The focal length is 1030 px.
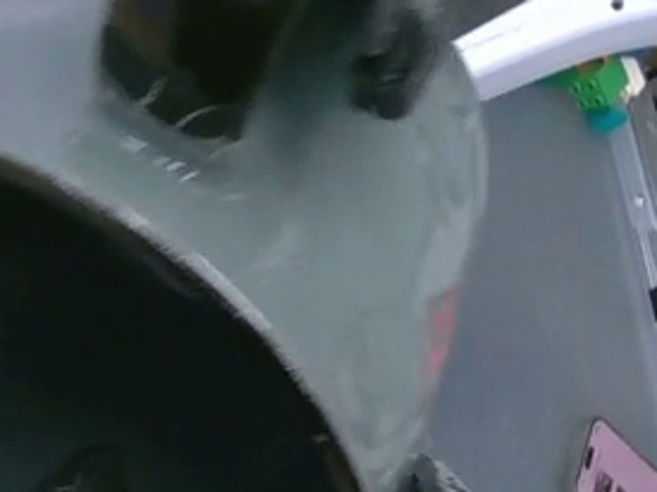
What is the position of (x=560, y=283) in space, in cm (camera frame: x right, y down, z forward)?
(18.1, 3.0, 80.5)

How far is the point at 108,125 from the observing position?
0.109m

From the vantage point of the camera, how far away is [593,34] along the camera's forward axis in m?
0.499

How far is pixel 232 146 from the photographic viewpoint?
11.8 cm

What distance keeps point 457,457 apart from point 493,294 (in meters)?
0.139

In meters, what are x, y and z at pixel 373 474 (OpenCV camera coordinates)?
(0.005, 0.027, 0.120)

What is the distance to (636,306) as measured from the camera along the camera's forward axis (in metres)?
0.858

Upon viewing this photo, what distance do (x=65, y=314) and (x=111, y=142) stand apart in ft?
0.230

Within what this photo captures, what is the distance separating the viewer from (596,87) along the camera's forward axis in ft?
2.949

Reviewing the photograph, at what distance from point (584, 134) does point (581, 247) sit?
0.121 m

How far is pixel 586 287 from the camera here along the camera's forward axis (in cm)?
82.4

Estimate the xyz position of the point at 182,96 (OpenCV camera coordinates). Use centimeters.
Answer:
(-1.6, -1.6, 11.1)

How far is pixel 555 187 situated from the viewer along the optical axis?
855 millimetres

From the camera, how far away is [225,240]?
0.373ft

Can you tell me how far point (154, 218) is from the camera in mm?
107
